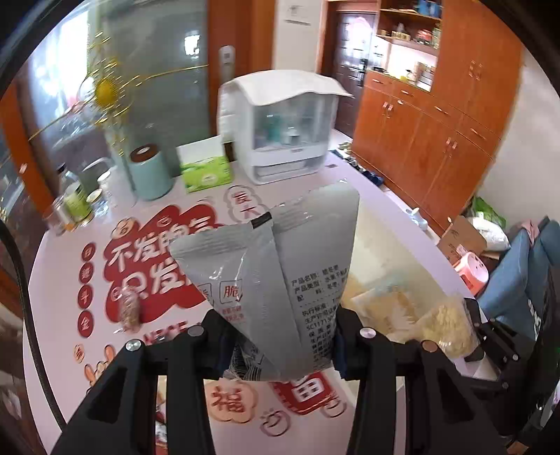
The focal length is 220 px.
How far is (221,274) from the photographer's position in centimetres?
8.3

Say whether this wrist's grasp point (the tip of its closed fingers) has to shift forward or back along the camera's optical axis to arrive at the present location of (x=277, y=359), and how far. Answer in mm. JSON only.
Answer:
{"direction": "back", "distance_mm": 46}

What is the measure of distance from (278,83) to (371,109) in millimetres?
1800

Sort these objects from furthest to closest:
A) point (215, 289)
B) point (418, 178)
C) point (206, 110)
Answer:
point (418, 178) > point (206, 110) > point (215, 289)

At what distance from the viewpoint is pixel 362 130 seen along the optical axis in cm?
188.9

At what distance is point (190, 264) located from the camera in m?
0.086

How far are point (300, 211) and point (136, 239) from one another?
1.588ft

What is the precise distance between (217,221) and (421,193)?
180.2cm

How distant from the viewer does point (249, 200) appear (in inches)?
20.92

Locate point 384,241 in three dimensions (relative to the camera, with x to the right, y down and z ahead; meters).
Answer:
(0.211, 0.008, 0.394)

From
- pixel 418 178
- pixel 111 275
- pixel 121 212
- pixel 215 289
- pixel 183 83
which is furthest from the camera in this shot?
pixel 418 178

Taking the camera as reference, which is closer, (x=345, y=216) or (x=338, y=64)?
(x=345, y=216)

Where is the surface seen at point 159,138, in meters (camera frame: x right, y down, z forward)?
(-0.352, -0.293, 0.515)

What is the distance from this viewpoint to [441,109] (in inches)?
41.82

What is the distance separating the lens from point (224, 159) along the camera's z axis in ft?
1.774

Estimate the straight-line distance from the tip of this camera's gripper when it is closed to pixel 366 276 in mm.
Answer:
326

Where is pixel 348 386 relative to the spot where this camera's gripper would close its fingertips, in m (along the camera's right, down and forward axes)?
(0.109, 0.197, 0.134)

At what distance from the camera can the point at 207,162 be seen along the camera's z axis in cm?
52.4

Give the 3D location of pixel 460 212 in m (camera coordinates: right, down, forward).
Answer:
(1.330, -0.179, 1.152)

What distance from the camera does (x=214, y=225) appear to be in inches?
18.53

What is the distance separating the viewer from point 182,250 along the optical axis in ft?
0.290

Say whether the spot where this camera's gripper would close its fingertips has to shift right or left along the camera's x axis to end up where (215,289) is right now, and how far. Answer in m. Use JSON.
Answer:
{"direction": "left", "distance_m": 0.026}

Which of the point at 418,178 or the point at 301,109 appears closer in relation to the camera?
the point at 301,109

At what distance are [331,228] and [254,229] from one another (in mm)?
31

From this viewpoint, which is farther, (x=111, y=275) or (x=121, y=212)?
(x=121, y=212)

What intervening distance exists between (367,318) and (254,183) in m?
0.443

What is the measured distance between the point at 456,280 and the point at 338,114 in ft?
9.712
